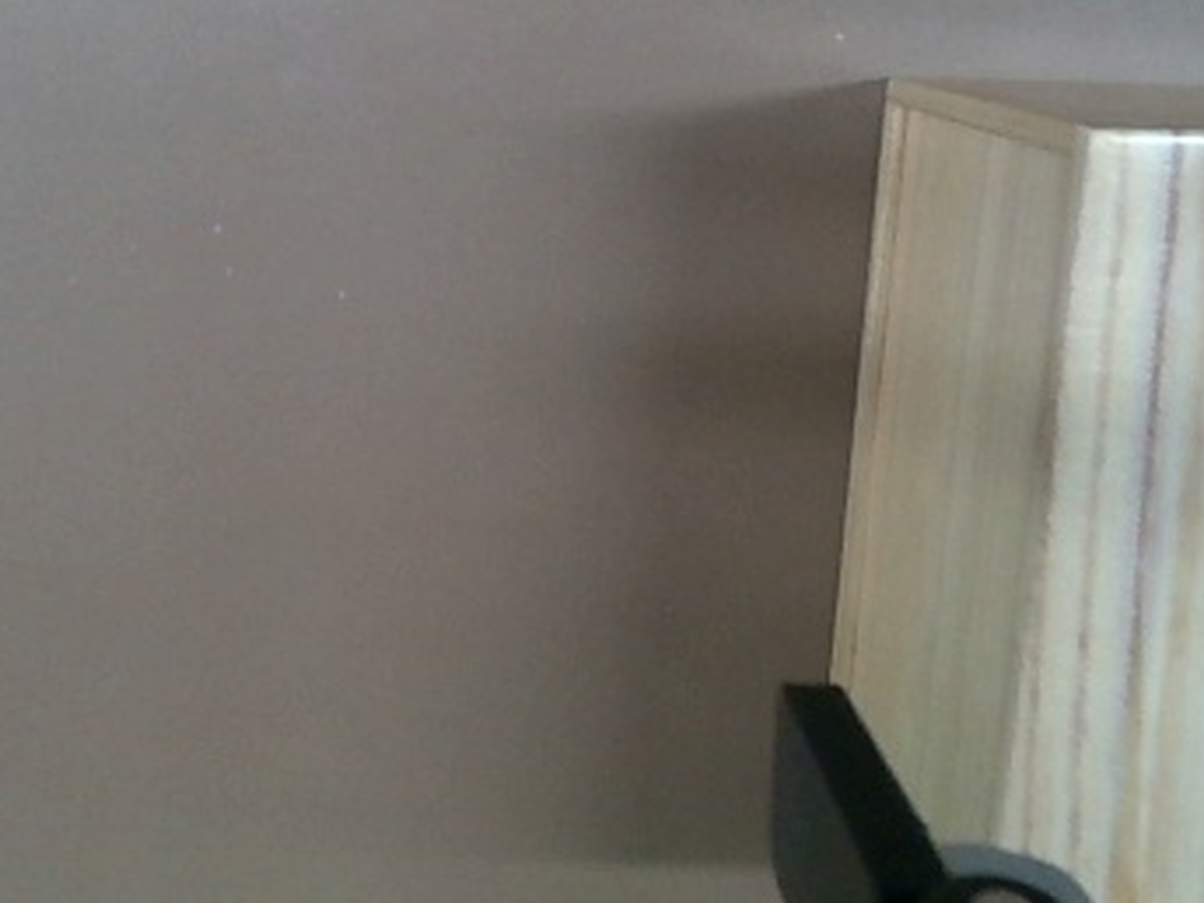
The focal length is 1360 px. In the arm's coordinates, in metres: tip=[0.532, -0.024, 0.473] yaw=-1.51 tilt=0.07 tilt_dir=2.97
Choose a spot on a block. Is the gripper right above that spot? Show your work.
Block: pixel (1202, 628)
Going straight down, the gripper lands at: (456, 226)
Error right in the image ≈ 0.249 m
Error up in the image ≈ -0.111 m
Image right, in the arm's axes = (cos(yaw), sin(yaw)) = (cos(-1.51), sin(-1.51)) = (0.061, -0.998)
Image up, in the arm's axes = (-sin(yaw), cos(yaw)) = (0.998, 0.061)
Move = error right × image right + error up × image up = 0.249 × (0.061, -0.998) + (-0.111) × (0.998, 0.061) = (-0.096, -0.255) m
Target = tip + move = (0.532, -0.024) + (-0.096, -0.255) = (0.436, -0.279) m
Distance to move = √((-0.096)² + (-0.255)²) = 0.272 m
Lined up (within 0.02 m)? 0.272 ≥ 0.02, so no
